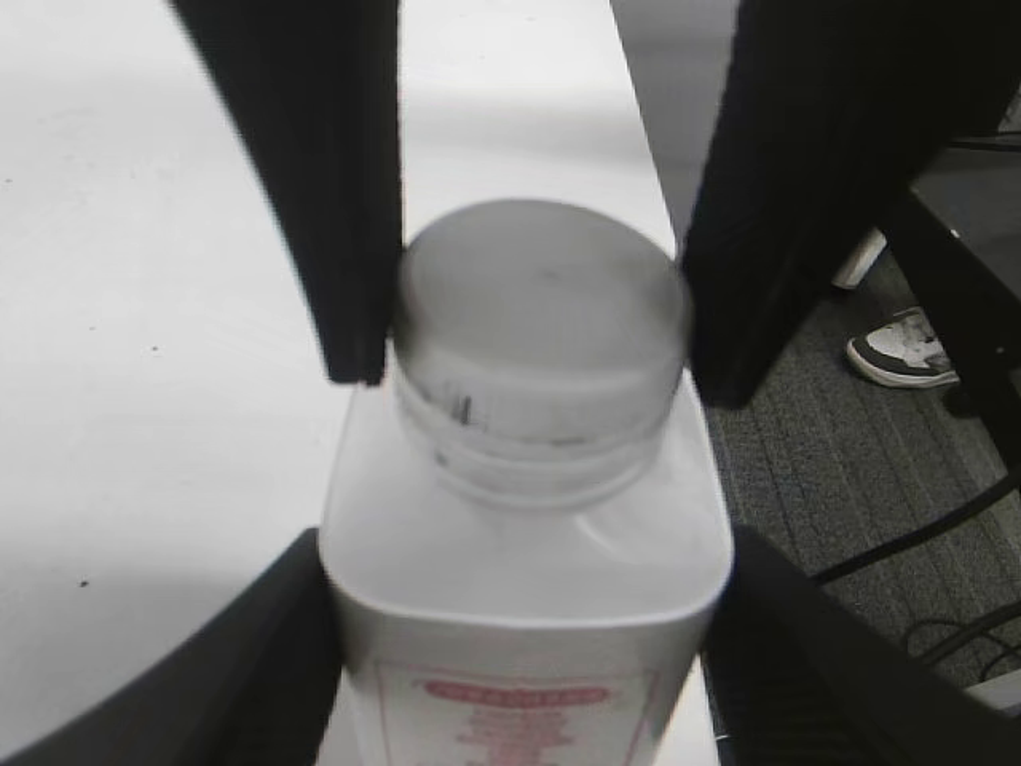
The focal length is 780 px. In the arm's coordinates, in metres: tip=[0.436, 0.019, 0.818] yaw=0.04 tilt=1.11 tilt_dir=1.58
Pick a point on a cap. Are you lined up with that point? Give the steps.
Cap: pixel (543, 311)
Going straight down, the gripper lands at: (528, 588)
Offset right in the image ≈ -0.002 m
Offset up in the image ≈ 0.013 m
Image right, in the arm's axes = (cos(yaw), sin(yaw)) = (cos(0.04), sin(0.04)) = (0.999, 0.040)
Image up, in the arm's axes = (-sin(yaw), cos(yaw)) = (-0.040, 0.999)
Move = offset right × image right + offset up × image up = -0.002 × (0.999, 0.040) + 0.013 × (-0.040, 0.999) = (-0.003, 0.013) m
New position = tip + move = (0.436, 0.019) + (-0.003, 0.013) = (0.433, 0.032) m
Distance to move = √((-0.003)² + 0.013²) = 0.013 m
Lined up (within 0.02 m)? 0.013 < 0.02, so yes
